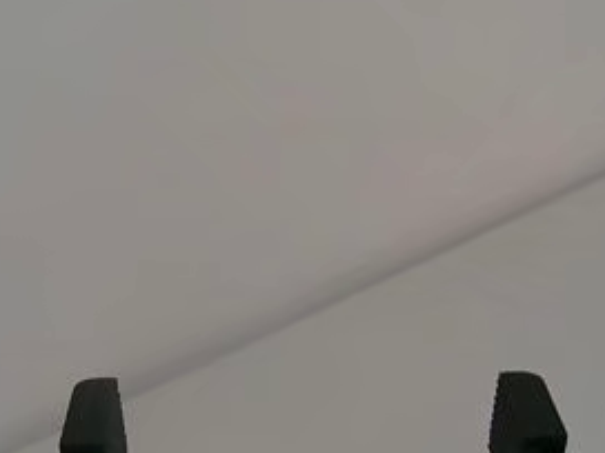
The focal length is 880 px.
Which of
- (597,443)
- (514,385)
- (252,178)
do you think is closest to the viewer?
(514,385)

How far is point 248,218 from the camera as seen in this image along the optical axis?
0.423m

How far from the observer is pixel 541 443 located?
0.476 ft

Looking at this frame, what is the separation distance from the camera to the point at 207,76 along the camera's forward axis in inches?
15.11

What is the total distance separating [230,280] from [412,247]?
0.108 m

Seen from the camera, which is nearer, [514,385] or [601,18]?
[514,385]

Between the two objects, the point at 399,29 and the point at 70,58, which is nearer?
the point at 70,58

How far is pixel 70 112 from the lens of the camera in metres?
0.351

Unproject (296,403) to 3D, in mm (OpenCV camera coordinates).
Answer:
(-2, 74, 360)

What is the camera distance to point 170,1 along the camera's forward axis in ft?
1.184

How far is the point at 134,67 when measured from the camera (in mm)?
361

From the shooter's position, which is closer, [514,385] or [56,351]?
[514,385]

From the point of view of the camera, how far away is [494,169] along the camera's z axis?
20.20 inches

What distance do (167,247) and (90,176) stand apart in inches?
2.11

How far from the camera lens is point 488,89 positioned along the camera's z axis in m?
0.487

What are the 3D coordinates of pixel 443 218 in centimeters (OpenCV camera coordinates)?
(7.8, -0.4, 49.4)

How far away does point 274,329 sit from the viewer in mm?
415

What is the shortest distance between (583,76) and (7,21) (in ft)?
1.122

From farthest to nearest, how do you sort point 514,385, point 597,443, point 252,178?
1. point 252,178
2. point 597,443
3. point 514,385

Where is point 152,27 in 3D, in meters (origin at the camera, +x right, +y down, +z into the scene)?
(-0.061, -0.080, 0.361)

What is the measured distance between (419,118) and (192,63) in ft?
0.460

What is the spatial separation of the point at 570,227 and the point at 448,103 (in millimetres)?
93

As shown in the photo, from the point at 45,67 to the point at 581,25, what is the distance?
0.314 meters
